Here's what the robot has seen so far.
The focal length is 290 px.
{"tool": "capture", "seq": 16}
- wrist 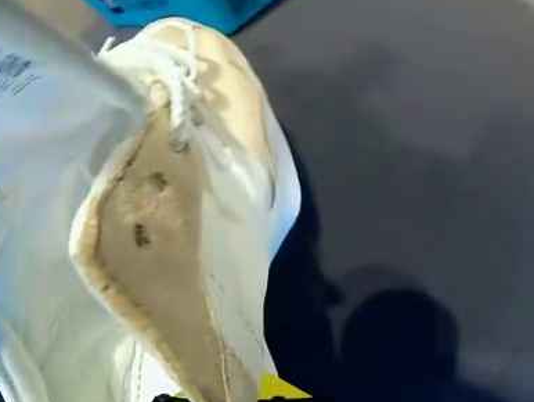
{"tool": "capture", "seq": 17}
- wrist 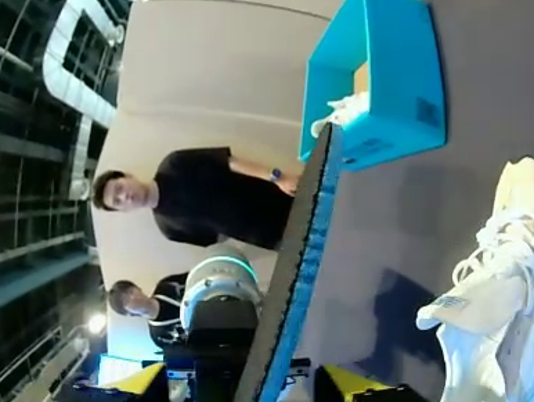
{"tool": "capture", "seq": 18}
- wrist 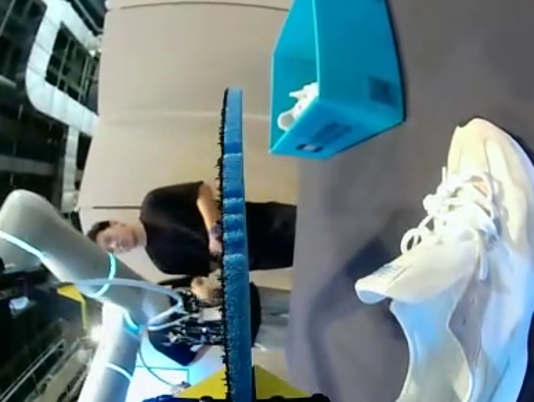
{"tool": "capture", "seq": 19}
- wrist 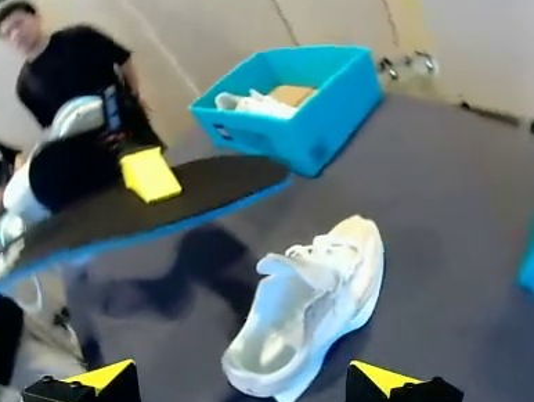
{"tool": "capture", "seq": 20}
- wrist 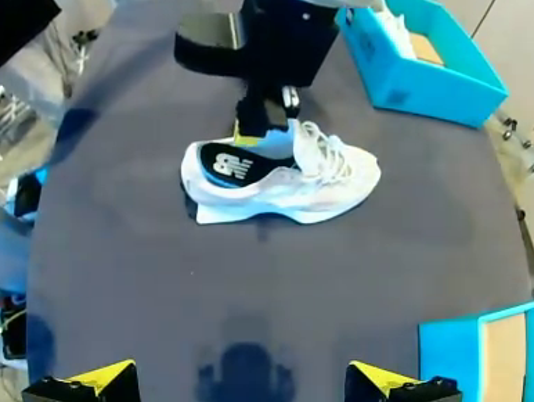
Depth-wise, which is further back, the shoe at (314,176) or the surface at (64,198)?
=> the surface at (64,198)
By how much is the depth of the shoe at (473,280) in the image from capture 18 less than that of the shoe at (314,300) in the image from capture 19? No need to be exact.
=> 137 mm
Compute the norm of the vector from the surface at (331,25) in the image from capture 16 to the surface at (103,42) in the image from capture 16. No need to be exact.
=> 443 mm
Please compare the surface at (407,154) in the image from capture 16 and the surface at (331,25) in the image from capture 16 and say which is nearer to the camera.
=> the surface at (407,154) in the image from capture 16
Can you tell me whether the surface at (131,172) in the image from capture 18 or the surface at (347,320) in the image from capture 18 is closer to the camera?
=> the surface at (347,320) in the image from capture 18
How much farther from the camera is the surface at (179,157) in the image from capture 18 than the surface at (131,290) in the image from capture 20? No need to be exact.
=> 1356 mm
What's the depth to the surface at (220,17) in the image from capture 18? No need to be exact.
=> 1651 mm
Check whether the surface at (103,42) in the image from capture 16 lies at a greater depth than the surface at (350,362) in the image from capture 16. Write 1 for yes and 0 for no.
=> 1
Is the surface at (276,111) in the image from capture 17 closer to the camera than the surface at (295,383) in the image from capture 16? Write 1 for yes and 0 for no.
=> 0
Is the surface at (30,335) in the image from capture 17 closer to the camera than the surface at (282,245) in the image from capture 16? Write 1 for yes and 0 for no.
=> 0
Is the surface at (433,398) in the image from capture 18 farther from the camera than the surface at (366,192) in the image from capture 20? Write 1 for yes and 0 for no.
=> 0
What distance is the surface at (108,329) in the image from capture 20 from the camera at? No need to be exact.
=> 347 mm
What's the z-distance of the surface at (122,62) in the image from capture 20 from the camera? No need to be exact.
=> 576 mm
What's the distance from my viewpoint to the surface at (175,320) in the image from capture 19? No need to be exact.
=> 483 mm
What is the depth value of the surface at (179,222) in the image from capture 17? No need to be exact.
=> 1555 mm
